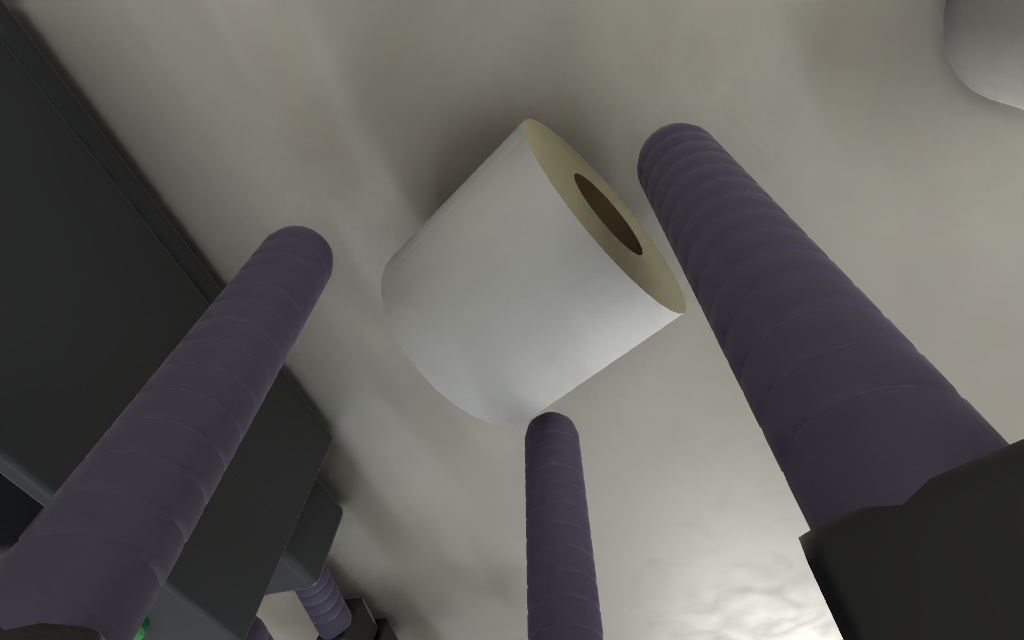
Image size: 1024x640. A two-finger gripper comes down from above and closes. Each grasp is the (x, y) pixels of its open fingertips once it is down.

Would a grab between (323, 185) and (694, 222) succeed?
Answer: No

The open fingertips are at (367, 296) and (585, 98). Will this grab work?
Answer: Yes

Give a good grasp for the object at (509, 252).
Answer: [[359, 234], [706, 281]]

